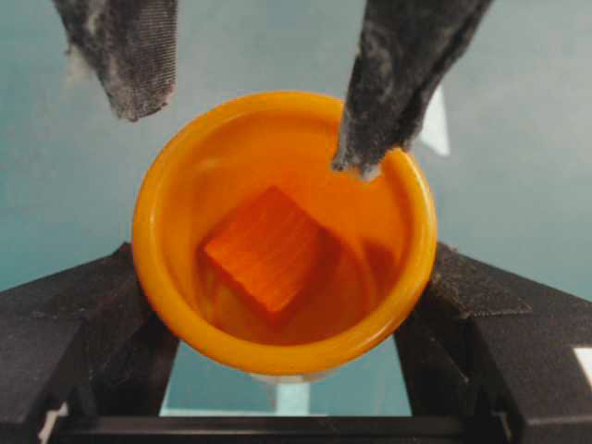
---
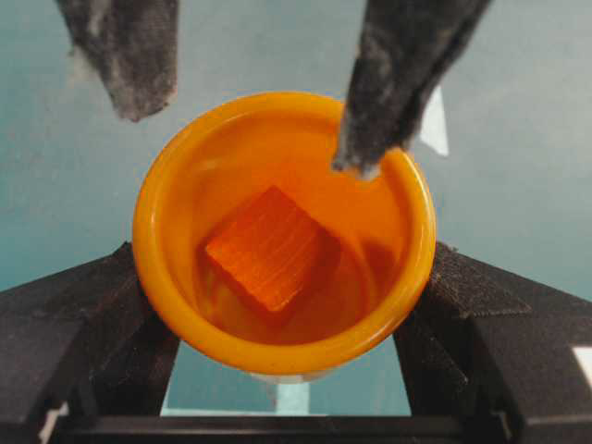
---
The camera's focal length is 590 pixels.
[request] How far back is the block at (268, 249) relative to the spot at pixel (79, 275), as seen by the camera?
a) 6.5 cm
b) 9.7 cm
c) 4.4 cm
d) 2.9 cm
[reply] d)
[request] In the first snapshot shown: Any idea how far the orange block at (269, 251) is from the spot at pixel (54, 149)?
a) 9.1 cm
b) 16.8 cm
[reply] b)
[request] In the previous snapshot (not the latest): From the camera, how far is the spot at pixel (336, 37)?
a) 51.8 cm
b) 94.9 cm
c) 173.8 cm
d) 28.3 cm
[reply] d)
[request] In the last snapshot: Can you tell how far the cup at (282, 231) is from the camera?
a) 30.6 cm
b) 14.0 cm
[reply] b)
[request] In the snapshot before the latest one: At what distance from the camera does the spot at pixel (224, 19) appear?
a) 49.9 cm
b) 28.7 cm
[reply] b)
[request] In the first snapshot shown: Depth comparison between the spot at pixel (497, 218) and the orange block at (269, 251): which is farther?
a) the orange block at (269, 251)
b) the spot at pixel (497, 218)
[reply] b)
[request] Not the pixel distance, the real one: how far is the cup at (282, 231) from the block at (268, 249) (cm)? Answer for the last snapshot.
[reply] 0.6 cm
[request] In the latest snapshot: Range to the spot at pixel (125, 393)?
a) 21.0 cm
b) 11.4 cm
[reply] b)
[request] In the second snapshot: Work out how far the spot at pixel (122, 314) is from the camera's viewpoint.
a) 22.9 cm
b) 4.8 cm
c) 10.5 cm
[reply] c)
